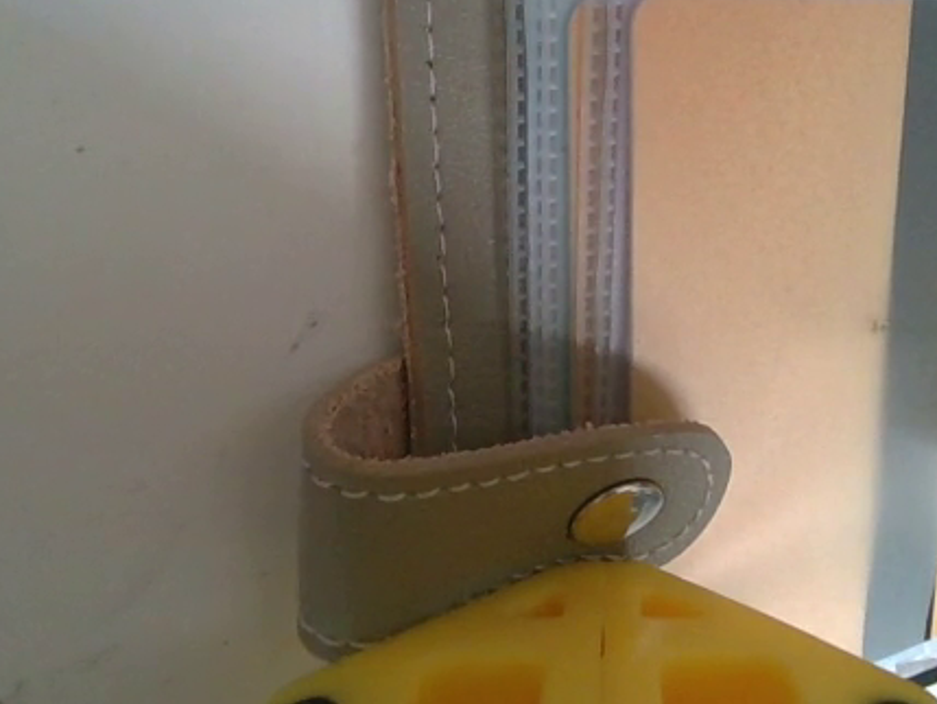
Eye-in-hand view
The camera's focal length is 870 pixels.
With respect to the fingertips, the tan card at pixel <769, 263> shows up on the right side of the frame.
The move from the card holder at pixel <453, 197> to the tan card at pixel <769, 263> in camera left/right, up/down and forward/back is 3 centimeters right, 1 centimeter down and 1 centimeter forward.
